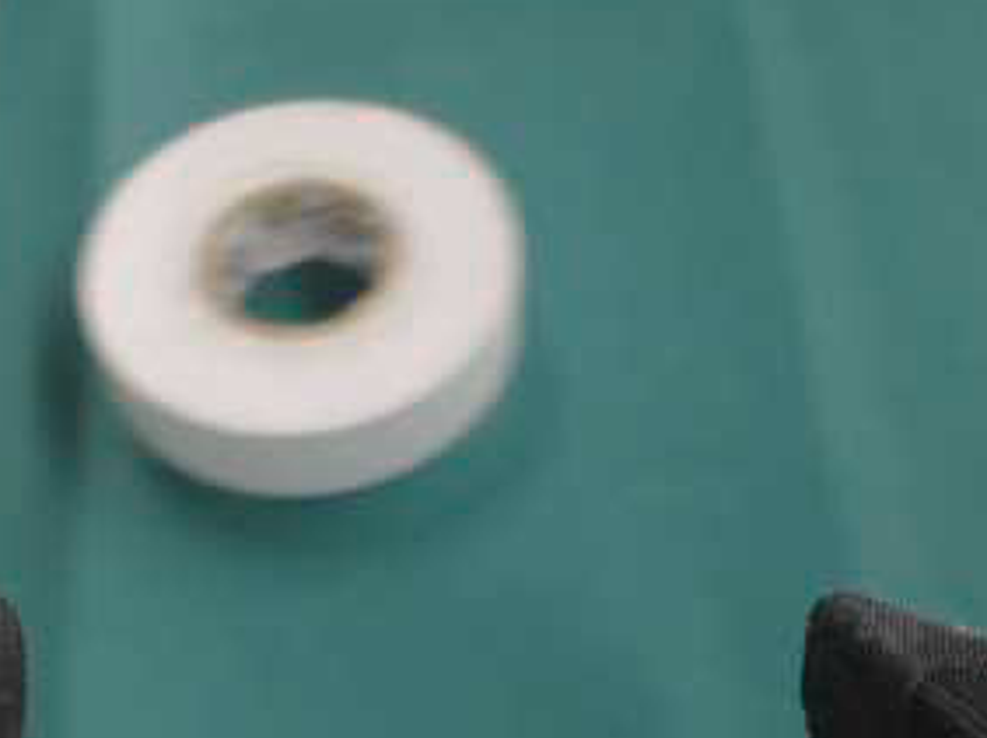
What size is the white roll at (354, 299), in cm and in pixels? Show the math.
True span: about 7.7 cm
Opposite edges: (78, 299), (519, 299)
Span in the image = 519 - 78 = 441 px
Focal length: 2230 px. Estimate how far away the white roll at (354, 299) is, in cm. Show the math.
Depth = focal length * true span / span in the image = 2230 * 7.7 / 441 = 38.9 cm
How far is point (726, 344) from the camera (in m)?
0.396
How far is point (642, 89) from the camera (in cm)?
43.2
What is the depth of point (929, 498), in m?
0.376
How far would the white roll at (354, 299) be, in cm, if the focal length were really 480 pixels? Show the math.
Depth = focal length * true span / span in the image = 480 * 7.7 / 441 = 8.4 cm
